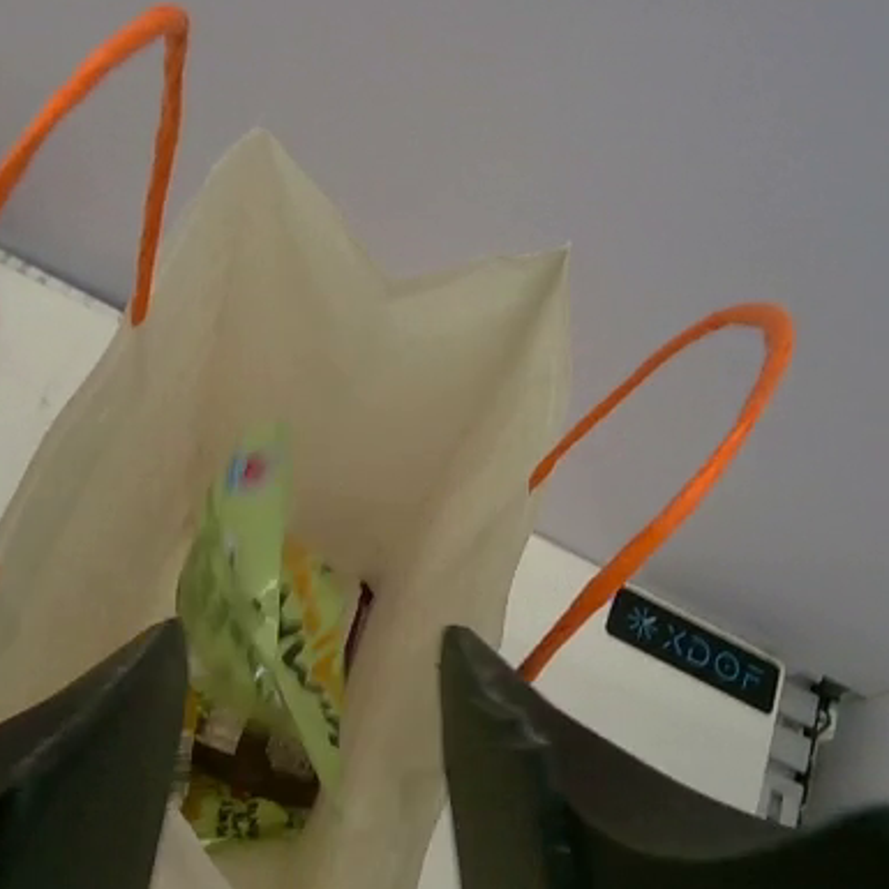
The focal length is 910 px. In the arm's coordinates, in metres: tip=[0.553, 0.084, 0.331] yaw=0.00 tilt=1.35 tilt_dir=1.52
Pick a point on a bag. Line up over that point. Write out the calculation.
Bag: at (419, 396)
Spot straight below the gripper: (177, 867)
Offset right in the image ≈ 0.053 m
Offset up in the image ≈ 0.129 m
Image right, in the arm's axes = (cos(yaw), sin(yaw)) = (cos(0.00), sin(0.00)) = (1.000, 0.000)
Image up, in the arm's axes = (-sin(yaw), cos(yaw)) = (0.000, 1.000)
Move = offset right × image right + offset up × image up = 0.053 × (1.000, 0.000) + 0.129 × (0.000, 1.000) = (0.053, 0.129) m
Goal = tip + move = (0.553, 0.084) + (0.053, 0.129) = (0.606, 0.213) m
Length of the move = √(0.053² + 0.129²) = 0.139 m
Already lined up (within 0.02 m)? 0.139 ≥ 0.02, so no
